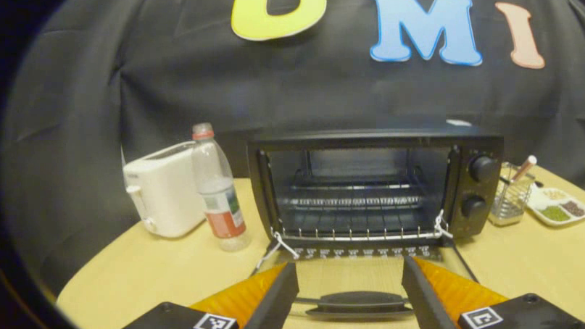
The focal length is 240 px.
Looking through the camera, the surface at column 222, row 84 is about 25.5 inches away.
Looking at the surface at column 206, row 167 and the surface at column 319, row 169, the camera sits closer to the surface at column 206, row 167.
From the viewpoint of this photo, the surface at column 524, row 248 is 8.4 inches away.
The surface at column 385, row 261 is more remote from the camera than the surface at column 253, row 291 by 7.9 inches.
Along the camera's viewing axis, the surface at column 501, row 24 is 15.4 inches out.
